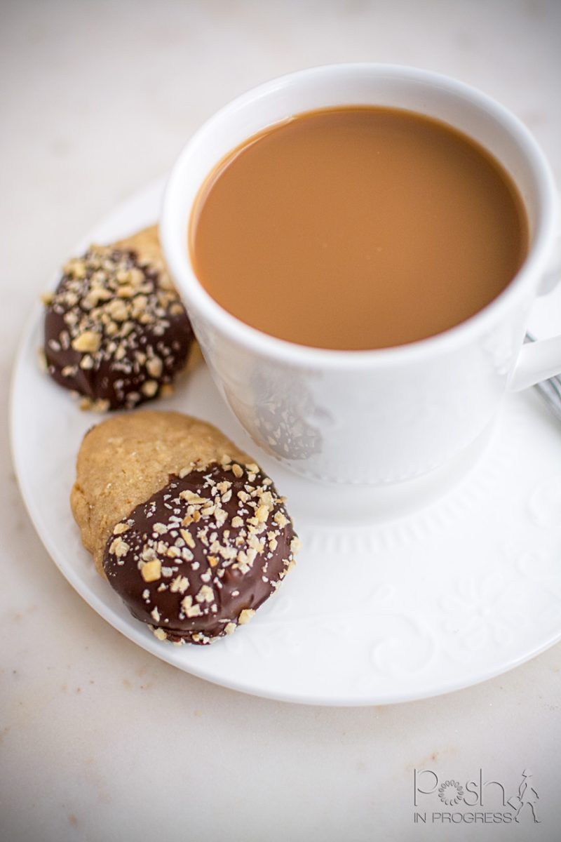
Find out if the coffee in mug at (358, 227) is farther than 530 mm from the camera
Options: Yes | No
No
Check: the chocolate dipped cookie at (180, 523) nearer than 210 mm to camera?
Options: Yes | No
No
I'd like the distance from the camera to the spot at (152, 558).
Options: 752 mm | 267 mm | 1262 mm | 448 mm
267 mm
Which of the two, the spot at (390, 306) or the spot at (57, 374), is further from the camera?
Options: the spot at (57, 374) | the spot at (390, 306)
the spot at (57, 374)
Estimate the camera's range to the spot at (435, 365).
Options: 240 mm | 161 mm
240 mm
